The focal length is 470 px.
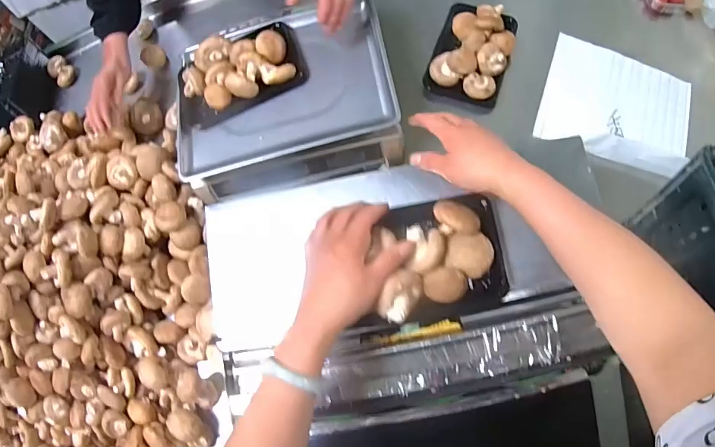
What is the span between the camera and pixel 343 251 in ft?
1.426

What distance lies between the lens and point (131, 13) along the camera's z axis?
683 millimetres

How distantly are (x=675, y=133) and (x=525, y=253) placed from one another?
1.233 feet

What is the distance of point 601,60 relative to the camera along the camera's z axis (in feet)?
2.196

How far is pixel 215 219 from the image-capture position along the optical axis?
0.536m

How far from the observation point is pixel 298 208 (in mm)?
528

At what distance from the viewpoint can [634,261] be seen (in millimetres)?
319

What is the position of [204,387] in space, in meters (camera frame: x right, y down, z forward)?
(-0.228, 0.236, 0.628)

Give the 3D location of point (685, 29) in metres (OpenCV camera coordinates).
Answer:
(0.597, -0.367, 0.659)

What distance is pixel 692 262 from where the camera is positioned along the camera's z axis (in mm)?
437

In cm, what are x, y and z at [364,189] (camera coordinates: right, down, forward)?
(0.8, -3.8, 52.5)

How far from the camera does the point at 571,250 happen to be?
360 millimetres

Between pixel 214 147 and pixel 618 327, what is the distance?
53.1 centimetres

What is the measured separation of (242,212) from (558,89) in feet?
1.669

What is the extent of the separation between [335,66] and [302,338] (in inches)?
15.32

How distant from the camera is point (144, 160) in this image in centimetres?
65.2
